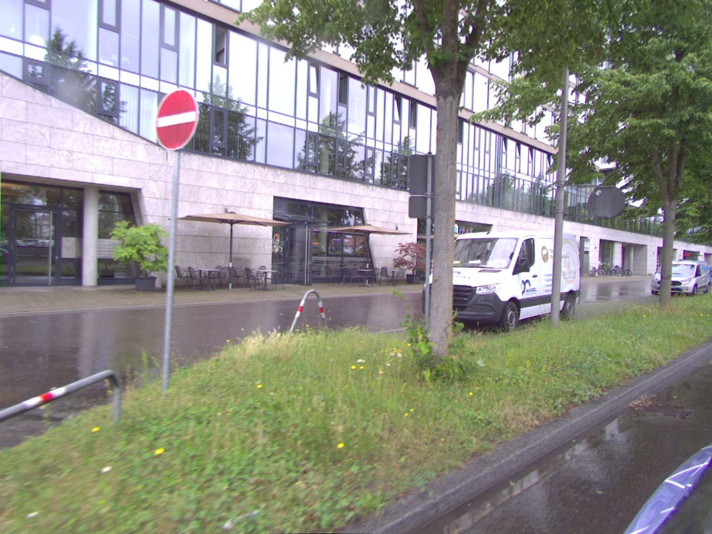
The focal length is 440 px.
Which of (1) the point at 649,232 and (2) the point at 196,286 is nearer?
(2) the point at 196,286

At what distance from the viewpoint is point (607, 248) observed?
4793 cm

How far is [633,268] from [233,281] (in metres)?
45.5

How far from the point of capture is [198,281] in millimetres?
16405

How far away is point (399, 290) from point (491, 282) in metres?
4.78

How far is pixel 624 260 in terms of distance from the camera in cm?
5710

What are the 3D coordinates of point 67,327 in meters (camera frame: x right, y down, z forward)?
(-5.52, 1.12, 8.08)

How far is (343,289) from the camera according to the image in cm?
1763

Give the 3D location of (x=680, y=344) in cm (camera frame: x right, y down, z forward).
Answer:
(533, 123, 772)

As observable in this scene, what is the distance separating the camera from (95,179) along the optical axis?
13.9m

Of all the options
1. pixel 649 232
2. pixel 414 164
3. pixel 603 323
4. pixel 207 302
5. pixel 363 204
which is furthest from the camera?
pixel 649 232

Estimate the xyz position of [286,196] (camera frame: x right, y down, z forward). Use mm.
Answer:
(-3100, -2989, 19406)

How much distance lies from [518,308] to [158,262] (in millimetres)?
10824

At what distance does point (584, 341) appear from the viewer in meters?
7.11

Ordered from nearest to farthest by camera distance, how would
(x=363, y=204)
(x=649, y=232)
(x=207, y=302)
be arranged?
1. (x=207, y=302)
2. (x=363, y=204)
3. (x=649, y=232)

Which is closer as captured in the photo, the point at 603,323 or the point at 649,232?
the point at 603,323

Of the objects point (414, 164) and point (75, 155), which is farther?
point (75, 155)

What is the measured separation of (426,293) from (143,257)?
11.7 meters

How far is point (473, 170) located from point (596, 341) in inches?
961

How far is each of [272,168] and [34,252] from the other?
12537mm

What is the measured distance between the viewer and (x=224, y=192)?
1710 centimetres

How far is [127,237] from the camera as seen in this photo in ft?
44.5

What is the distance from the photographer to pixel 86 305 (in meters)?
10.5
